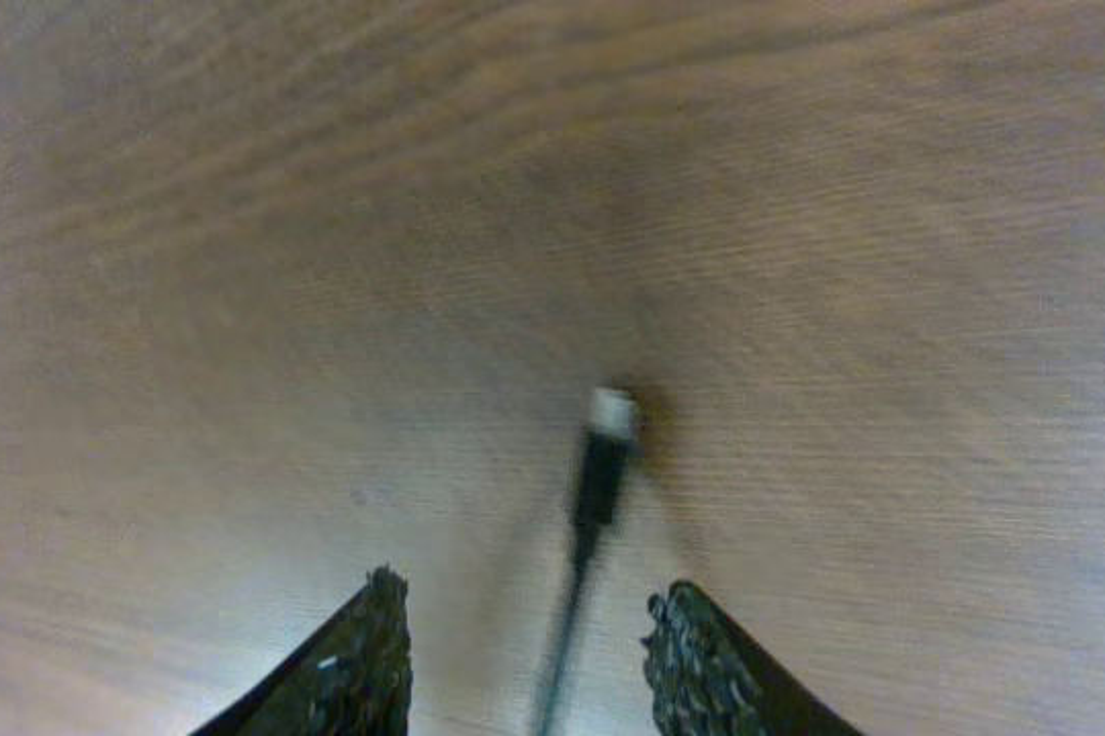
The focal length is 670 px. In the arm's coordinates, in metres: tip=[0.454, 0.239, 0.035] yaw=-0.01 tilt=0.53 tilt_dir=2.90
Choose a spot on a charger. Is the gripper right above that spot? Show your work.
Charger: pixel (598, 487)
Going straight down, the gripper lands at: (654, 481)
Offset right in the image ≈ -0.007 m
Offset up in the image ≈ 0.002 m
Image right, in the arm's axes = (cos(yaw), sin(yaw)) = (cos(-0.01), sin(-0.01)) = (1.000, -0.010)
Image up, in the arm's axes = (-sin(yaw), cos(yaw)) = (0.010, 1.000)
Move = offset right × image right + offset up × image up = -0.007 × (1.000, -0.010) + 0.002 × (0.010, 1.000) = (-0.007, 0.002) m
Goal = tip + move = (0.454, 0.239) + (-0.007, 0.002) = (0.447, 0.241) m
Length of the move = √((-0.007)² + 0.002²) = 0.007 m
Lined up (within 0.02 m)? 0.007 < 0.02, so yes
